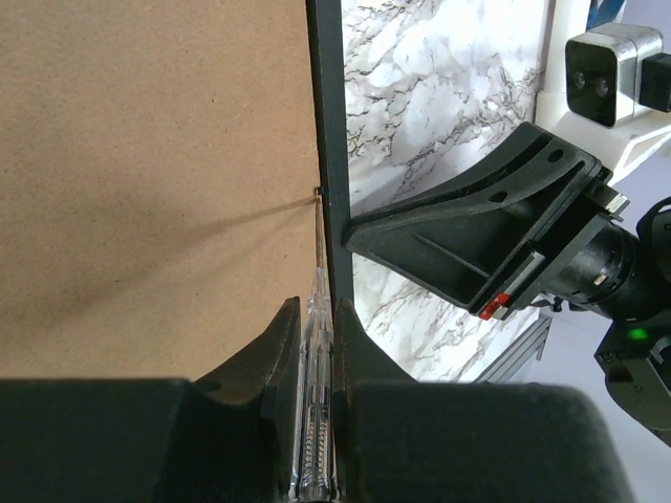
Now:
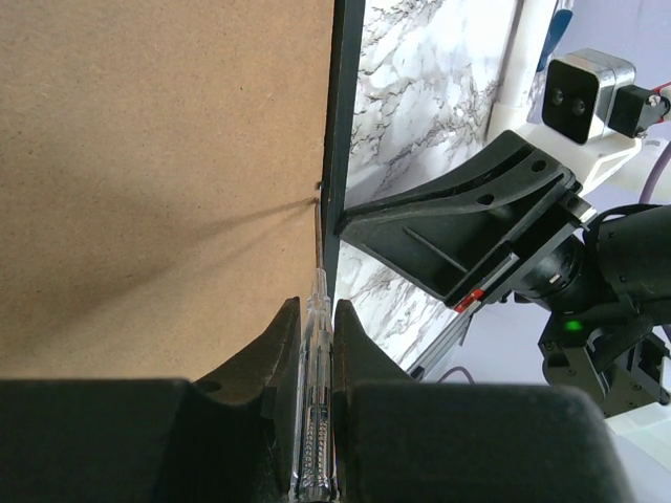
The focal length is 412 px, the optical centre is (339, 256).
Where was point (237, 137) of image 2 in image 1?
[215, 147]
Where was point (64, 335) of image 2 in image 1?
[59, 336]
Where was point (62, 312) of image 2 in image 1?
[54, 314]
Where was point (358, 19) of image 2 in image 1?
[334, 22]
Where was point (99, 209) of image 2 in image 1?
[79, 219]
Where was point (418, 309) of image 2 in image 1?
[474, 319]
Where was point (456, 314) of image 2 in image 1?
[529, 326]
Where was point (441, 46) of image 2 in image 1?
[455, 38]
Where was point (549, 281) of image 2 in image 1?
[594, 283]
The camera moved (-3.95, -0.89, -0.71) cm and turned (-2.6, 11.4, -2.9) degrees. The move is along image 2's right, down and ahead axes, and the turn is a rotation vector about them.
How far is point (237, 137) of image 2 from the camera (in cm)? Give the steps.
In image 1: (215, 147)
Lens distortion: small
With the camera's turn undone = (215, 147) rotated by (2.6, -11.4, 2.9) degrees = (123, 107)
Disparity in x = 123 − 237 = -114 px
Pixels from centre = 123 − 339 = -216 px
Depth = (focal length × move right − pixels from centre × move ahead) / disparity = (412 × (-3.95) − (-216) × (-0.71)) / (-114) = (-1627.4 − 153.36) / (-114) = -1780.76 / (-114) = 15.6 cm
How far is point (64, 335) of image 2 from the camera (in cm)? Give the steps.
In image 1: (59, 336)
Lens distortion: small
With the camera's turn undone = (59, 336) rotated by (2.6, -11.4, 2.9) degrees = (-83, 310)
Disparity in x = -83 − 64 = -147 px
Pixels from centre = -83 − 339 = -422 px
Depth = (focal length × move right − pixels from centre × move ahead) / disparity = (412 × (-3.95) − (-422) × (-0.71)) / (-147) = (-1627.4 − 299.62) / (-147) = -1927.02 / (-147) = 13.1 cm
